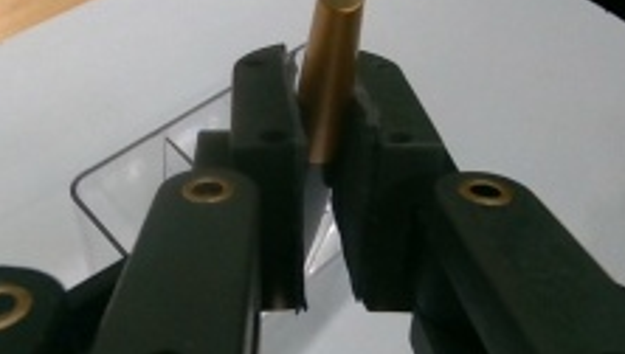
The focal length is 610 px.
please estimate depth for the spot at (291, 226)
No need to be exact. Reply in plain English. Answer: Its depth is about 9 centimetres.
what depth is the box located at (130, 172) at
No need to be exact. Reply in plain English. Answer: Estimated at 23 centimetres.
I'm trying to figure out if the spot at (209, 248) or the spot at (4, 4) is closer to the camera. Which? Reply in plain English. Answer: It's the spot at (209, 248).
